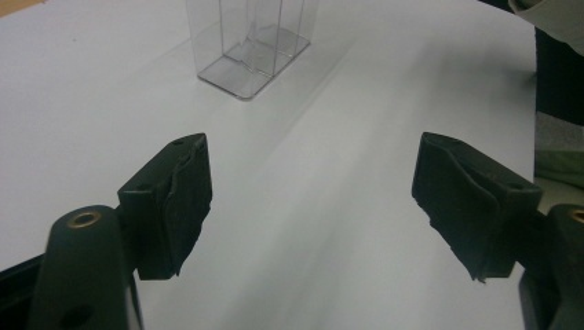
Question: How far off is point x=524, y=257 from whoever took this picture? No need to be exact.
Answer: around 7cm

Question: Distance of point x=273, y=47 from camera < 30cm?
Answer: yes

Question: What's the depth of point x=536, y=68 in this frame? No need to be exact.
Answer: around 37cm

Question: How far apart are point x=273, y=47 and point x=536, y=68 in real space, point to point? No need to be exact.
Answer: around 35cm

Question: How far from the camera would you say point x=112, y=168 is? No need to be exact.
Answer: around 21cm

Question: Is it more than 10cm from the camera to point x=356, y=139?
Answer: yes

